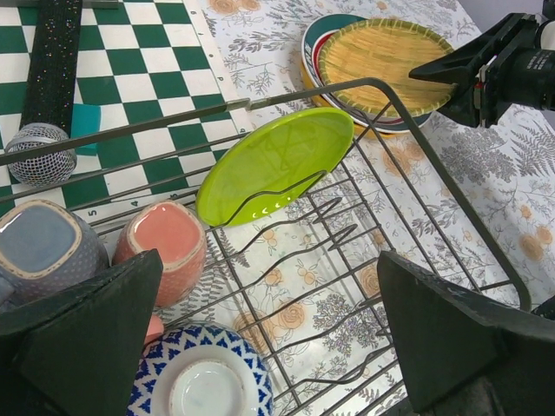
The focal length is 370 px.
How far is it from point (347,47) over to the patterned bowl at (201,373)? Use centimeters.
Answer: 44.2 centimetres
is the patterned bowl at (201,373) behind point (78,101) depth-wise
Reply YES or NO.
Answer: NO
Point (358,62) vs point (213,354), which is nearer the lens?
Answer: point (213,354)
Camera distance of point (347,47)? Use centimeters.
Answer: 50.3 centimetres
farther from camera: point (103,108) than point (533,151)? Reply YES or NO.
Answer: NO
